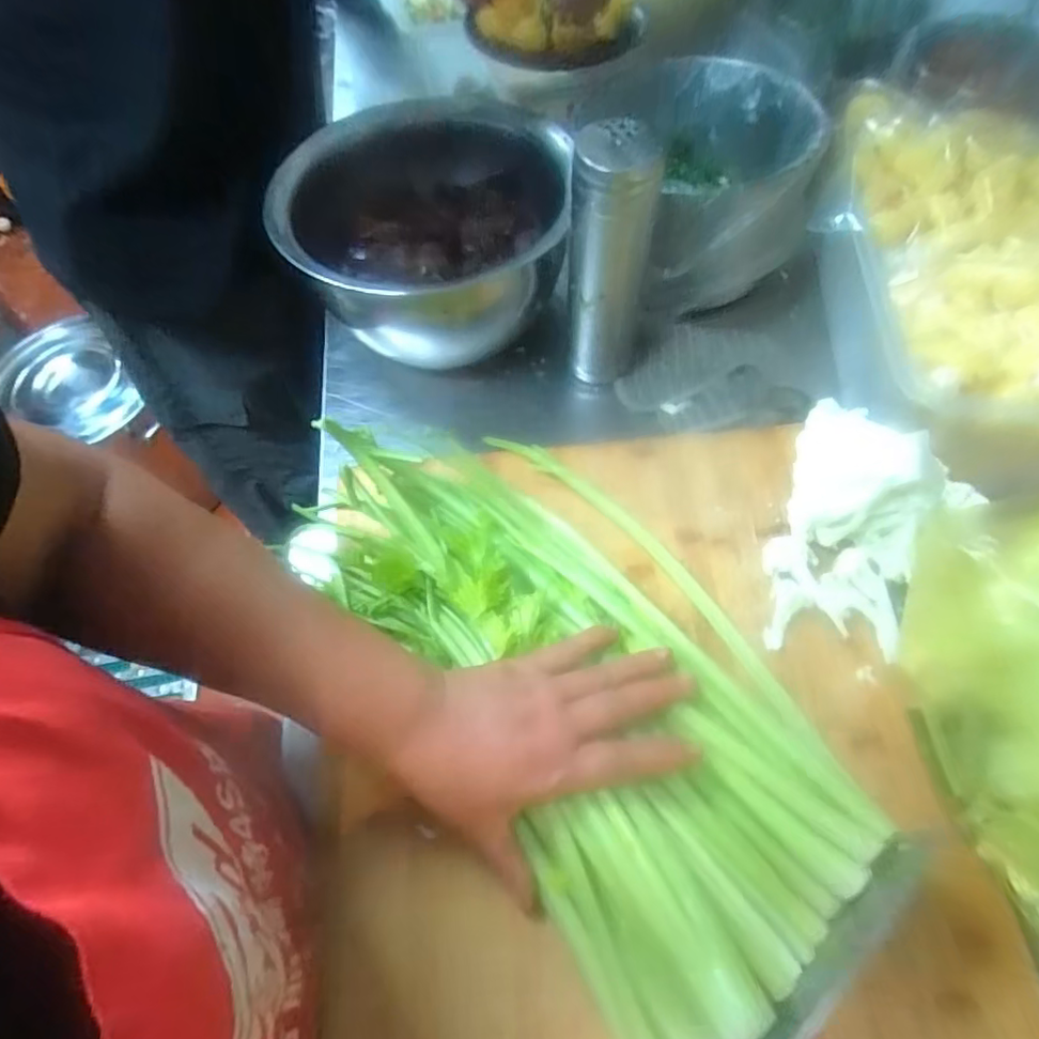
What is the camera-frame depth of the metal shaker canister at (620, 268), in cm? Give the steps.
Edges: (620, 117), (610, 384)
True size parallel to the image plane: about 21.4 cm
Size in the image = sqrt((620 - 610)^2 + (384 - 117)^2) = 267 px
Focal length: about 640 px
Distance = focal length * true size / size in the image = 640 * 21.4 / 267 = 51.3 cm
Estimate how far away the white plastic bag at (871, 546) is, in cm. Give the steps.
Edges: (858, 408), (778, 650)
True size parallel to the image plane: about 17.1 cm
Size in the image = sqrt((858 - 778)^2 + (650 - 408)^2) = 255 px
Distance = focal length * true size / size in the image = 640 * 17.1 / 255 = 42.9 cm
